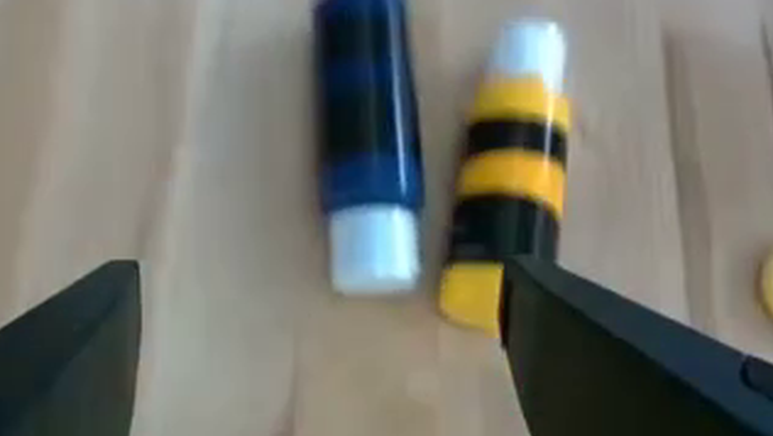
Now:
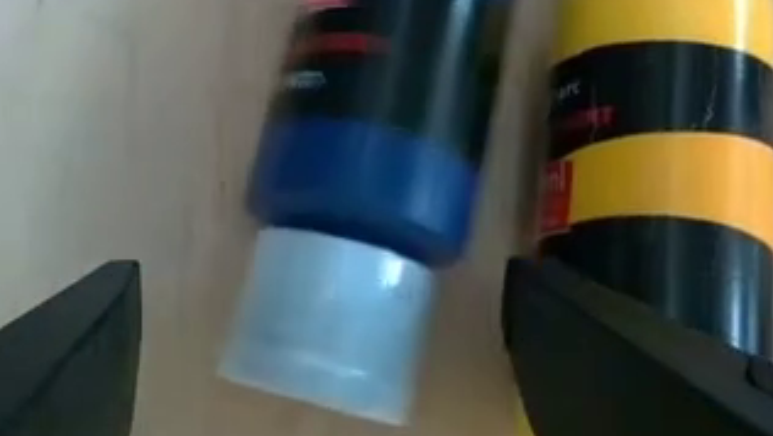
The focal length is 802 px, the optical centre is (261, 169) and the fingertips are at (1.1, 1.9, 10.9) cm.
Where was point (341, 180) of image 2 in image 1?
[360, 178]
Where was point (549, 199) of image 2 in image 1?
[459, 189]
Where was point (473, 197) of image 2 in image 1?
[423, 182]
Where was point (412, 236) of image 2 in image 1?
[394, 201]
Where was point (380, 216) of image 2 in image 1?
[379, 193]
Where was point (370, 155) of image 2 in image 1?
[373, 167]
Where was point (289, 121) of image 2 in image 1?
[334, 155]
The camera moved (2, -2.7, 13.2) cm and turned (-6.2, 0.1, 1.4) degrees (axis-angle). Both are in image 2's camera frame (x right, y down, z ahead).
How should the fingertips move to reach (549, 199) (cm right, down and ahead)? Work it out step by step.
Match in image 1: (459, 189)
Lens distortion: small
Corrected for the turn = (459, 189) rotated by (6.2, -0.1, -1.4) degrees = (458, 97)
Shift in y = 97 - 199 = -102 px
Pixels from centre = 97 - 169 = -72 px
Depth = (focal length * move down - pixels from centre * move ahead) / shift = (802 * (-2.7) - (-72) * 13.2) / (-102) = (-2165.4 - (-950.4)) / (-102) = -1215 / (-102) = 11.9 cm
Right of the camera = (x - centre x) * depth / focal length = (549 - 261) * 11.9 / 802 = 4.3 cm
Down from the camera = (y - centre y) * depth / focal length = (199 - 169) * 11.9 / 802 = 0.4 cm
Offset = (right, down, depth) - fingertips = (4.3, 0.4, 11.9) - (1.1, 1.9, 10.9) = (3.2, -1.5, 1.0) cm
If I closed now, would that point be between the fingertips? no
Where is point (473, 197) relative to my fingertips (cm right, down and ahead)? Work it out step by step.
Match in image 1: (423, 182)
Lens distortion: small
Corrected for the turn = (423, 182) rotated by (6.2, -0.1, -1.4) degrees = (421, 91)
Shift in y = 91 - 197 = -106 px
Pixels from centre = 91 - 169 = -78 px
Depth = (focal length * move down - pixels from centre * move ahead) / shift = (802 * (-2.7) - (-78) * 13.2) / (-106) = (-2165.4 - (-1029.6)) / (-106) = -1135.8 / (-106) = 10.7 cm
Right of the camera = (x - centre x) * depth / focal length = (473 - 261) * 10.7 / 802 = 2.8 cm
Down from the camera = (y - centre y) * depth / focal length = (197 - 169) * 10.7 / 802 = 0.4 cm
Offset = (right, down, depth) - fingertips = (2.8, 0.4, 10.7) - (1.1, 1.9, 10.9) = (1.7, -1.5, -0.2) cm
If I closed now, would that point be between the fingertips? maybe
